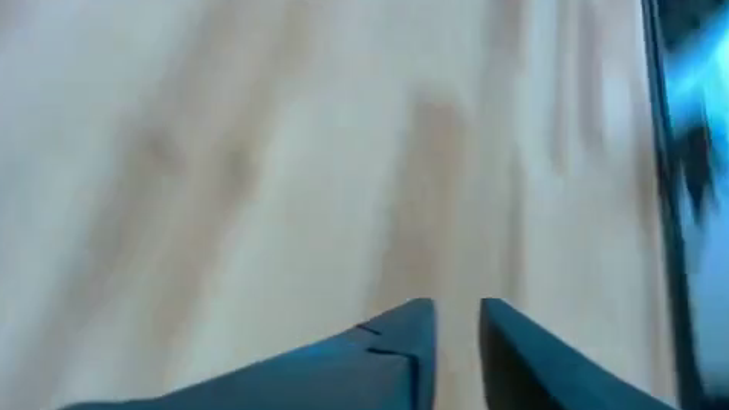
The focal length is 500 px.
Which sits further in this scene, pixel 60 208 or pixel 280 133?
pixel 280 133

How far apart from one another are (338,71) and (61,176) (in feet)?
0.594

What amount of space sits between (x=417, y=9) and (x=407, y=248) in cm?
20.4

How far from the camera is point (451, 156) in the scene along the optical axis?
351mm

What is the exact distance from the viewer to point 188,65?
0.331 meters

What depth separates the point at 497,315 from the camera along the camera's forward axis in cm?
9.1

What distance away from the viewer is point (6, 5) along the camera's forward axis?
31.8cm

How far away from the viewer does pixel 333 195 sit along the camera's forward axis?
0.317 metres

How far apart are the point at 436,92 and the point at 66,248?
10.02 inches

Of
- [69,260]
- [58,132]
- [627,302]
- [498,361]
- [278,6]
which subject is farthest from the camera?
[278,6]

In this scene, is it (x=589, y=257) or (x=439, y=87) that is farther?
(x=439, y=87)

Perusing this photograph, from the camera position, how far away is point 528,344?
0.077 meters

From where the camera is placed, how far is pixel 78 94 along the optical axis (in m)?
0.305

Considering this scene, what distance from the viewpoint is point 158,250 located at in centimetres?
27.8

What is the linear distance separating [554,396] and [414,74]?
337 mm

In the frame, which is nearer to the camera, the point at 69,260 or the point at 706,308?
the point at 69,260

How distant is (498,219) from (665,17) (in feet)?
1.029

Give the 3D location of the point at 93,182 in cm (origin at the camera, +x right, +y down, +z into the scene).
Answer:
(-14.7, -1.1, 28.6)

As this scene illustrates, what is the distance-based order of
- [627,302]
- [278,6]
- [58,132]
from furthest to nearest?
[278,6] → [627,302] → [58,132]

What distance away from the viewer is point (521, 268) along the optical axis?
1.074 ft

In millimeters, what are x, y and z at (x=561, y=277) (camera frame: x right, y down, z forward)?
(138, 51, 332)

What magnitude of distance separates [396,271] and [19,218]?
202 mm

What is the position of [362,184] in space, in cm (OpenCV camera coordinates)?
(0.0, -1.3, 32.5)
